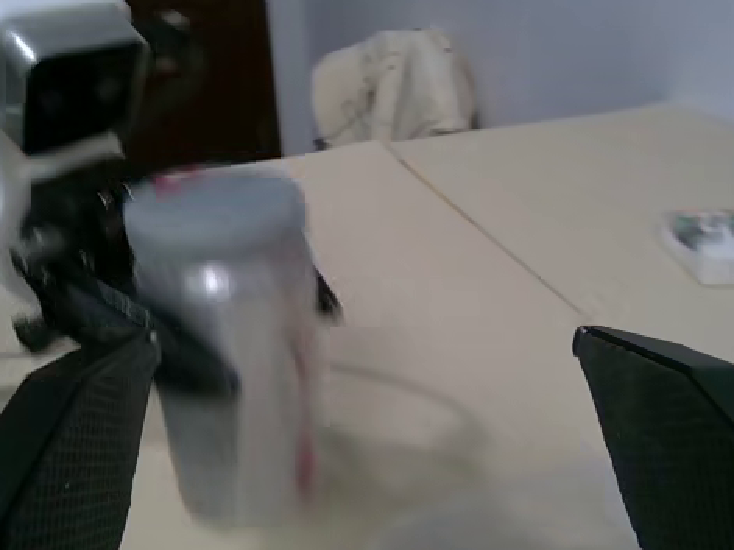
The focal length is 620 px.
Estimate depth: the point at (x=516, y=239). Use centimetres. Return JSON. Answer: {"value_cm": 49.5}
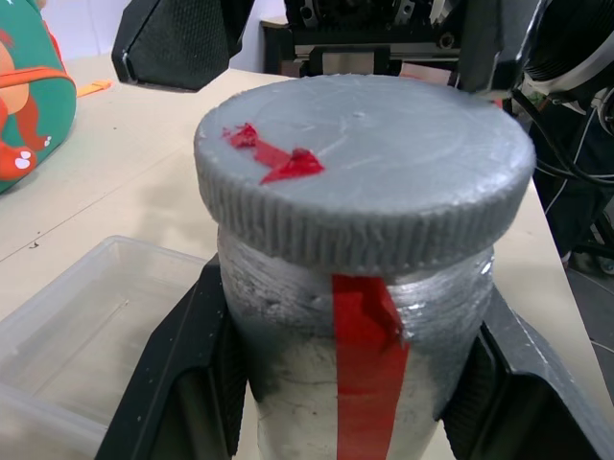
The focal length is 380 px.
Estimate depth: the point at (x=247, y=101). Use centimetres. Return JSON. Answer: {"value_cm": 6.7}
